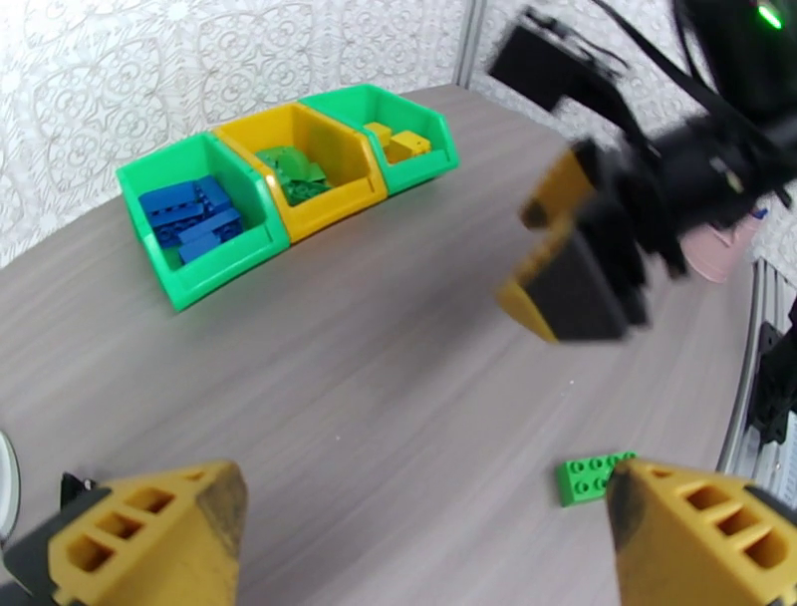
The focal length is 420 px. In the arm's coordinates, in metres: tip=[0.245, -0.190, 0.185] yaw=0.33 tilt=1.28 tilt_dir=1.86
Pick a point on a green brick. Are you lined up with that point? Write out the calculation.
Green brick: at (582, 478)
Where the gripper would land, going straight down: (381, 570)
Error right in the picture ~ 0.136 m
Error up in the picture ~ 0.057 m
Picture right, in the arm's axes = (cos(yaw), sin(yaw)) = (cos(0.33), sin(0.33)) = (0.946, 0.324)
Picture up, in the arm's axes = (-sin(yaw), cos(yaw)) = (-0.324, 0.946)
Move = error right * picture right + error up * picture up = 0.136 * (0.946, 0.324) + 0.057 * (-0.324, 0.946) = (0.110, 0.098) m
New position = tip + move = (0.245, -0.190) + (0.110, 0.098) = (0.355, -0.092) m
Distance to move = sqrt(0.110**2 + 0.098**2) = 0.147 m
Lined up (within 0.02 m)? 0.147 >= 0.02, so no
